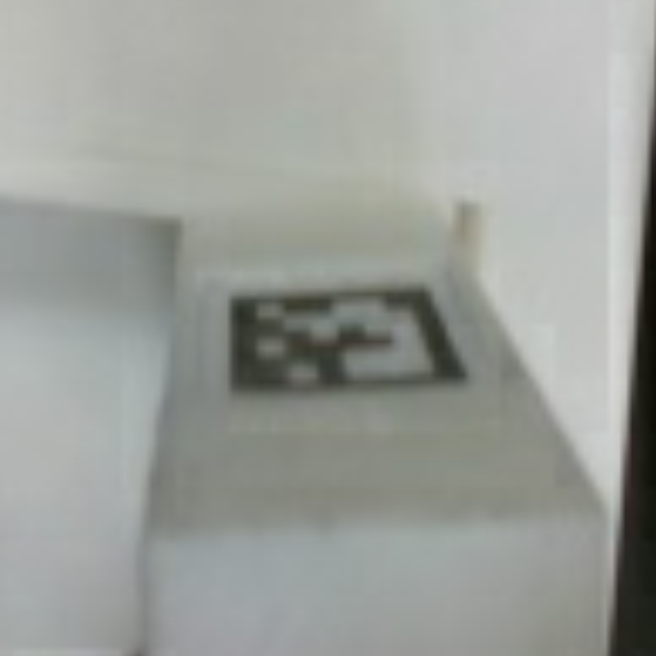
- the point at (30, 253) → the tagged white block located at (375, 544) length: 9.7 cm
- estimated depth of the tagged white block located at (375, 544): 6.7 cm
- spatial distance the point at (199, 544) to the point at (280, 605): 0.6 cm
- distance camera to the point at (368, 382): 8.2 cm
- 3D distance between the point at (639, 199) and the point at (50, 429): 8.4 cm
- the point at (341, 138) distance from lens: 12.6 cm
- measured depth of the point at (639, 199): 13.2 cm
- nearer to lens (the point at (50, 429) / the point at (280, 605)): the point at (280, 605)
